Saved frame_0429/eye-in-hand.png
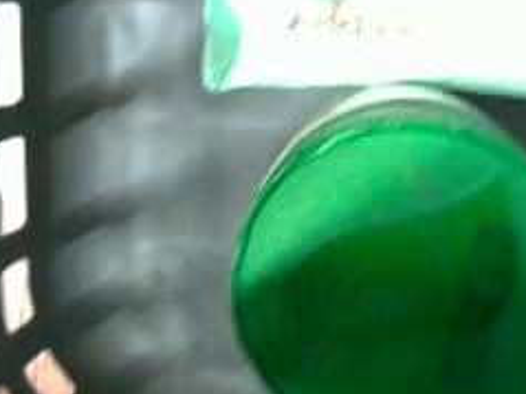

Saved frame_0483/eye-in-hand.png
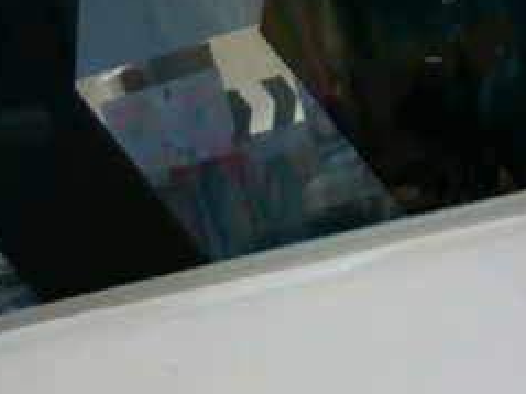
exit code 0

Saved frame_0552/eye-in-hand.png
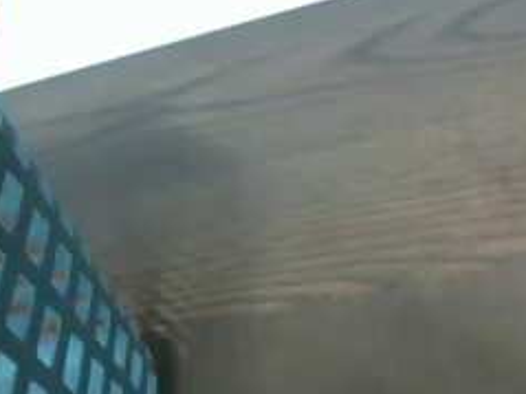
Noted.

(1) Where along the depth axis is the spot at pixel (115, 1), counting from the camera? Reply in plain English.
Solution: About 73.1 cm from the camera.
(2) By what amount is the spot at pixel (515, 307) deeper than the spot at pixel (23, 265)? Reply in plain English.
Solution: by 12.7 cm
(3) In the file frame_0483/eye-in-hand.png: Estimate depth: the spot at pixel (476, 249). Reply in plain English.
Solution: Estimated at 66.5 cm.
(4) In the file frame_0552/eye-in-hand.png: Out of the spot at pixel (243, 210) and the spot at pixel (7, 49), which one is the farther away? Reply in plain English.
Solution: The spot at pixel (7, 49) lies farther out.
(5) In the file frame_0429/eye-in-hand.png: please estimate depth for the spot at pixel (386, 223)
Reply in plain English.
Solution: It's about 12.7 cm away.
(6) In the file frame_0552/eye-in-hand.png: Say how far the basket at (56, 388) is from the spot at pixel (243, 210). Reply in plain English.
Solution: Approximately 27.3 cm.
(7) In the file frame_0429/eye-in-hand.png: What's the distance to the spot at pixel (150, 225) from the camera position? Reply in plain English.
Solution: Depth: 22.2 cm.
